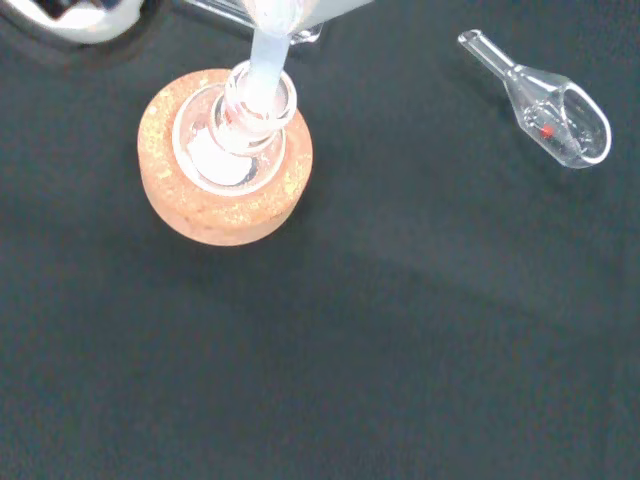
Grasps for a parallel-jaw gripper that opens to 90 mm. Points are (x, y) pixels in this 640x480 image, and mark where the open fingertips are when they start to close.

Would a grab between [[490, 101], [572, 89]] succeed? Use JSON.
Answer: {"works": true}

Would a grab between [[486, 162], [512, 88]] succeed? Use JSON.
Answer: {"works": false, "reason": "finger_hits_object"}

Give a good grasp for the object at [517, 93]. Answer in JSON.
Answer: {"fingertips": [[499, 127], [531, 60]]}

